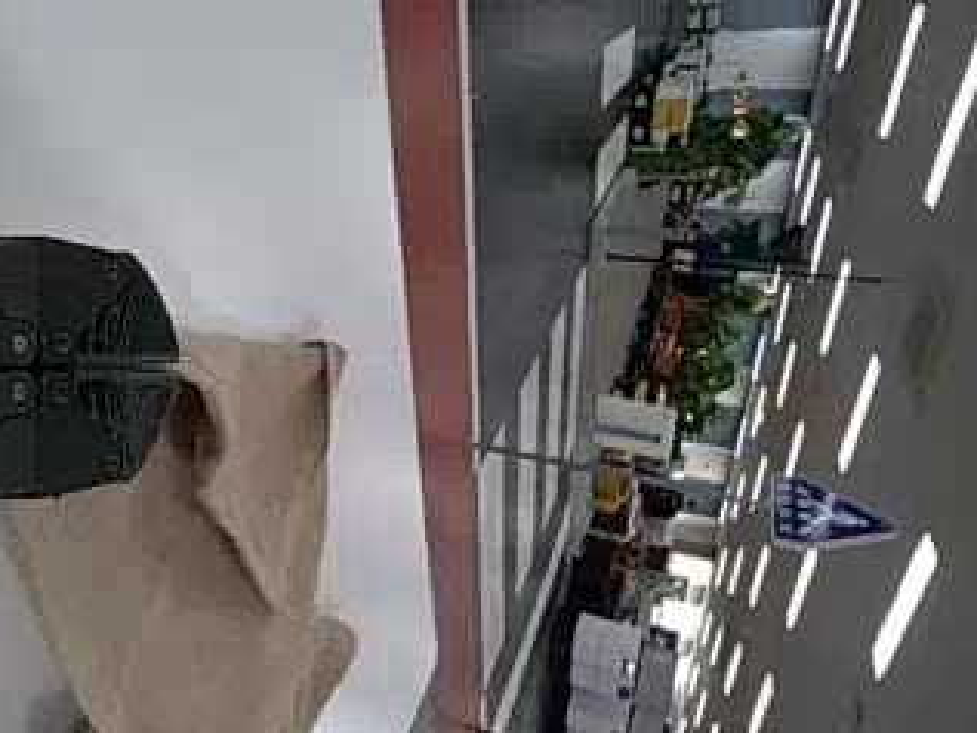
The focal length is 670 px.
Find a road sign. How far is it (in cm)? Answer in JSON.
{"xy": [827, 512], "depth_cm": 301.2}
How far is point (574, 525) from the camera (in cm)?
834.2
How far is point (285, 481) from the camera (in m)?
0.441
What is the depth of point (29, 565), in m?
0.296
